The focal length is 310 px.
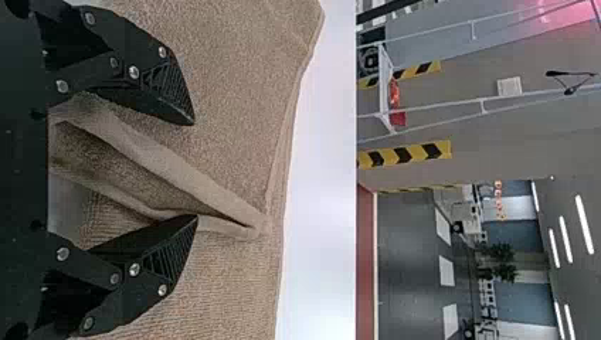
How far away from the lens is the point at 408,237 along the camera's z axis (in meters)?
4.037

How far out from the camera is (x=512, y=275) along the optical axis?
35.381 ft

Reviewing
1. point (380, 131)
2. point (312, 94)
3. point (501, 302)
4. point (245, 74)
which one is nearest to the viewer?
point (245, 74)

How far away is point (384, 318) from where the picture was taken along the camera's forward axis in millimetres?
2900

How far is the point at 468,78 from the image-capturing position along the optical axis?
6.542 feet

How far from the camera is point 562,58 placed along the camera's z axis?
1.746 metres

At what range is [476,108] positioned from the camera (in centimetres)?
190.5

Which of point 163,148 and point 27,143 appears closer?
point 27,143

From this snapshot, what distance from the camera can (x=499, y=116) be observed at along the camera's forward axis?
180.9 cm

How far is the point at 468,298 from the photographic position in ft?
28.474

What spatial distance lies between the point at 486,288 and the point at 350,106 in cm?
1323.8

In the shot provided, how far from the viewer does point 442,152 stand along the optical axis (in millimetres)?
1954

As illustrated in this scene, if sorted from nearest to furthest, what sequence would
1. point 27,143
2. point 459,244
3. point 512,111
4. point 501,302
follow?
point 27,143
point 512,111
point 459,244
point 501,302

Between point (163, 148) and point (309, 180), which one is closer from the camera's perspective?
point (163, 148)

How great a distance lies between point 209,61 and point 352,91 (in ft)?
1.020

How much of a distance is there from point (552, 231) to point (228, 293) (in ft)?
37.702

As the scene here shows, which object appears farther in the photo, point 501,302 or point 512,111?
point 501,302

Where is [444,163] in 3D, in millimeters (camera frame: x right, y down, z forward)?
(953, -35, 2101)

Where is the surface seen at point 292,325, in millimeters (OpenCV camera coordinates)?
(-12, 146, 286)

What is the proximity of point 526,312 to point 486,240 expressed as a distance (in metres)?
2.563

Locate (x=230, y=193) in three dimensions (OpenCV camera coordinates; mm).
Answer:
(-53, 17, 217)

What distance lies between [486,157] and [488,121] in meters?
0.271

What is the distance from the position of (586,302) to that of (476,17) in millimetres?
8362
